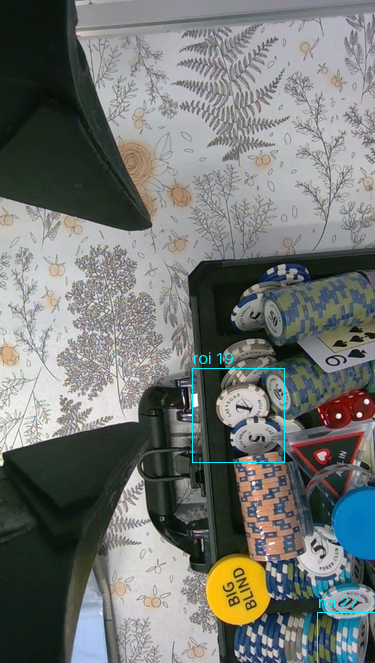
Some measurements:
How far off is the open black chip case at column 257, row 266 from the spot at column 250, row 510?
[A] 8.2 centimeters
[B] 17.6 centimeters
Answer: B
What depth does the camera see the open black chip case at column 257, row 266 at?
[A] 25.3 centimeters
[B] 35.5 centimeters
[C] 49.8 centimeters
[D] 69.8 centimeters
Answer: A
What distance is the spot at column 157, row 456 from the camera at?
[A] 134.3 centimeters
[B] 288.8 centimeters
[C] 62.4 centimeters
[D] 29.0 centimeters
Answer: D
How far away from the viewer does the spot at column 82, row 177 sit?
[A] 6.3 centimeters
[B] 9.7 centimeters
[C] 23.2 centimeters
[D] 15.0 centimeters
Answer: B
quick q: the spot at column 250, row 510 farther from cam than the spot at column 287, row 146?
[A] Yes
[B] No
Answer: B
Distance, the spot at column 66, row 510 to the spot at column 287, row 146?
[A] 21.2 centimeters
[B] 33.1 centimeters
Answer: B
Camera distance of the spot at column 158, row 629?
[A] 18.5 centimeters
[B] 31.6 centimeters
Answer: B
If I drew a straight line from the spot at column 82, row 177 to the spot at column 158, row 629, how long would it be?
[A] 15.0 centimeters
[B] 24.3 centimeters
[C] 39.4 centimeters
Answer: C
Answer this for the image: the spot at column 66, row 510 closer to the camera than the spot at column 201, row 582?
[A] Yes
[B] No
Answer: A
